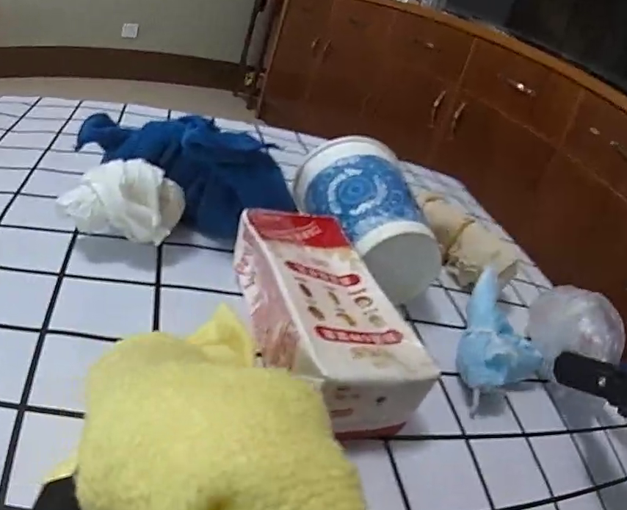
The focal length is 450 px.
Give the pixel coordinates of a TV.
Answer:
(606, 2)

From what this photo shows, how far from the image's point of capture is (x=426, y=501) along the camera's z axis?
0.15 metres

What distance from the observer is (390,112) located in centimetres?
149.5

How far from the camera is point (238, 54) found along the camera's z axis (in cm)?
252.2

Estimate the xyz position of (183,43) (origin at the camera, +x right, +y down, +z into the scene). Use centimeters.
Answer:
(-66.4, -125.0, 233.4)

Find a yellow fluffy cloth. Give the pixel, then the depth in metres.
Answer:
(208, 474), 0.065 metres

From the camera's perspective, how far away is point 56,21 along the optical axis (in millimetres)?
1891

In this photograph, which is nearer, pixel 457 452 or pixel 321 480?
pixel 321 480

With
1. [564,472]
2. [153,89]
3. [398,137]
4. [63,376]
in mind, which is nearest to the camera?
[63,376]

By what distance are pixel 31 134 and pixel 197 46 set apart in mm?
2405

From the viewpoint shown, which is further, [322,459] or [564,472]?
[564,472]

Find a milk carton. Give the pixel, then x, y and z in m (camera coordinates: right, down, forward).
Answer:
(325, 311), at (0.005, 0.020, 0.165)

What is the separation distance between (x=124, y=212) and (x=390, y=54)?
4.926 feet

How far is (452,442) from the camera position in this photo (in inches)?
7.07

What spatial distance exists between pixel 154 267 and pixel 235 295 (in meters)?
0.04

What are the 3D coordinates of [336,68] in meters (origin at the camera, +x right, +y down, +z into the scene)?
(0.129, -0.752, 1.721)

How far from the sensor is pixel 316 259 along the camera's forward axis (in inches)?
7.72

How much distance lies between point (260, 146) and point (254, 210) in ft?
0.13

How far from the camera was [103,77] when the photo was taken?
7.264 ft

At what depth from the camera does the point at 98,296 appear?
178 mm
